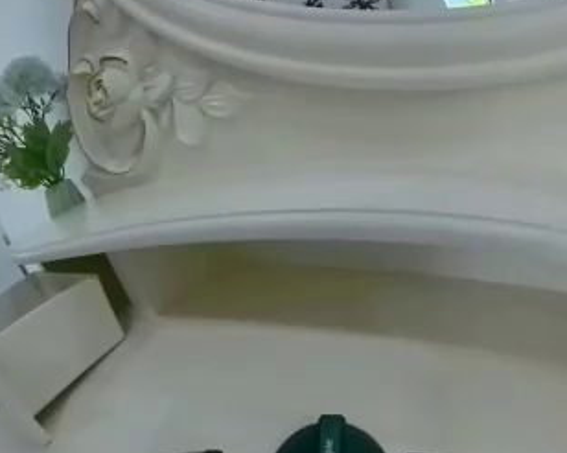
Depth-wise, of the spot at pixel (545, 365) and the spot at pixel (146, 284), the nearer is the spot at pixel (545, 365).
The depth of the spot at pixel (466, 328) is 5.9 inches.
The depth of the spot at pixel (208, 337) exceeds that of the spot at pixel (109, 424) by 2.4 inches.
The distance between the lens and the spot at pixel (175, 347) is 7.2 inches.
